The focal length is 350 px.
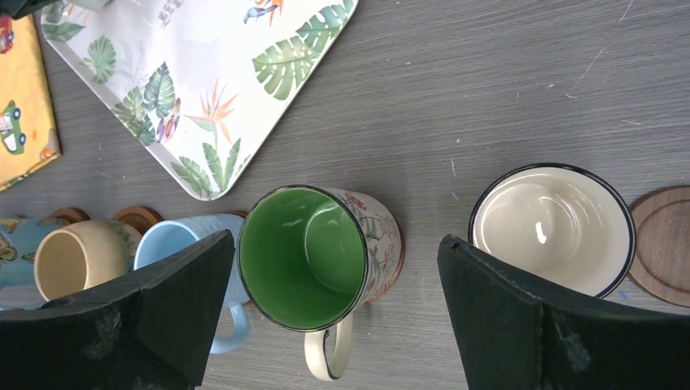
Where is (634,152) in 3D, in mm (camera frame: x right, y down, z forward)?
(232, -37, 275)

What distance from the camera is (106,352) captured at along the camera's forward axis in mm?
70

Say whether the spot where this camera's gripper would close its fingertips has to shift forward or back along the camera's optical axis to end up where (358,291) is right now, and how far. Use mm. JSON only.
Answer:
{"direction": "forward", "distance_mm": 77}

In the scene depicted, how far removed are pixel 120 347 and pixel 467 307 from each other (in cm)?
9.7

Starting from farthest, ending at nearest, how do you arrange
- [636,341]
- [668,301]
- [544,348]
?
[668,301], [544,348], [636,341]

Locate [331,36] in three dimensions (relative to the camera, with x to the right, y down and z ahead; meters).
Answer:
(-0.010, -0.170, 0.367)

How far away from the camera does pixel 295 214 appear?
31.4 centimetres

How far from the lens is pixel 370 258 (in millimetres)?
228

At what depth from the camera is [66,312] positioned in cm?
6.5

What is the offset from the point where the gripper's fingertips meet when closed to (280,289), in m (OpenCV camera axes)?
(-0.046, 0.055, 0.133)

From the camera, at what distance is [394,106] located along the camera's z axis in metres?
0.34

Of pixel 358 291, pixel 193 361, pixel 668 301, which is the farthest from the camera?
pixel 668 301

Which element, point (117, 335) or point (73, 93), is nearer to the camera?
point (117, 335)

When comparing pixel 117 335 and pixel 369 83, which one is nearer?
pixel 117 335

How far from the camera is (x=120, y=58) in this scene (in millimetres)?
477

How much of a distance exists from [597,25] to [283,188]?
0.29m

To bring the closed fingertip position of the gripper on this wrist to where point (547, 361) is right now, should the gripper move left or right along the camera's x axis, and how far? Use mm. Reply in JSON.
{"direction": "right", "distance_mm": 45}

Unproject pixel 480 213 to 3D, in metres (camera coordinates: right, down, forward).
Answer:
(0.089, 0.009, 0.223)

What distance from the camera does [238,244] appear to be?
10.25 inches

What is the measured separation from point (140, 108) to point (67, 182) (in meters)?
0.18

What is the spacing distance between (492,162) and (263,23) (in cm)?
29.1

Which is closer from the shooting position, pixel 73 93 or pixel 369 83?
pixel 369 83

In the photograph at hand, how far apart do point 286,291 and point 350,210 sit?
0.336 ft

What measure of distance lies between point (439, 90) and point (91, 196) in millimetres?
491

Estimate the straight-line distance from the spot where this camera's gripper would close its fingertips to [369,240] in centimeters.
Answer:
8.8

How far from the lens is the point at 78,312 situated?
65 mm

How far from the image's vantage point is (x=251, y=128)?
1.309 feet
